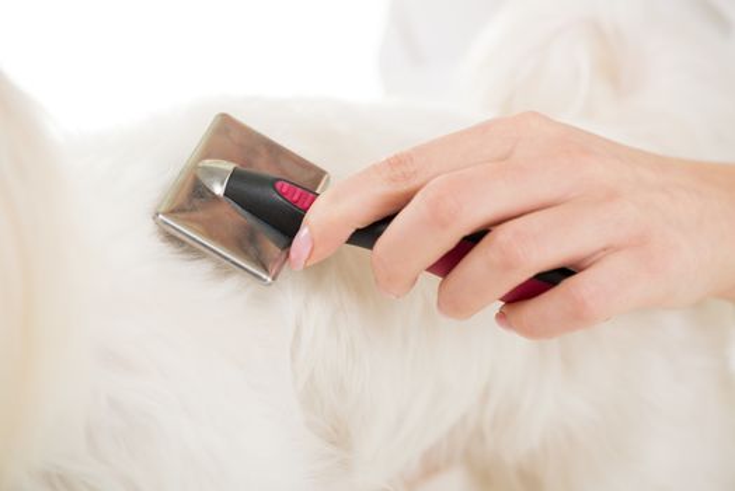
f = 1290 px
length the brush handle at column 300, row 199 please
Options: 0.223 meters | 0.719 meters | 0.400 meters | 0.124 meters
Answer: 0.124 meters
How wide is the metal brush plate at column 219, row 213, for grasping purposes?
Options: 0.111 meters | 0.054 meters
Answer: 0.054 meters
